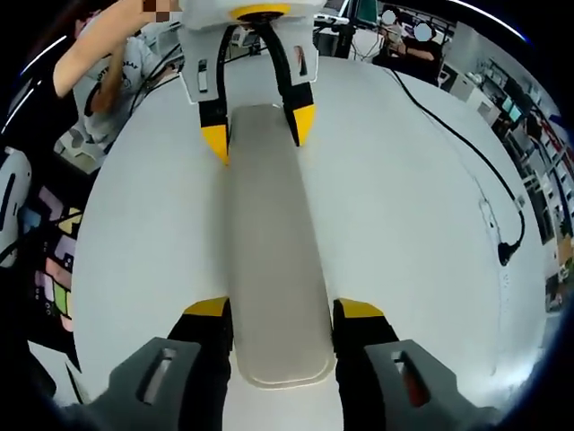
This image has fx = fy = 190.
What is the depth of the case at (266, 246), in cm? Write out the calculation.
Actual size: about 5.2 cm
Edge pixels: (227, 251), (316, 240)
Apparent size = sqrt((316 - 227)^2 + (251 - 240)^2) = 90 px
Distance = focal length * actual size / apparent size = 190 * 5.2 / 90 = 11.0 cm
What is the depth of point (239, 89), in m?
0.243
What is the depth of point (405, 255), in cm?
13.7
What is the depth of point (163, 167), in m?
0.173
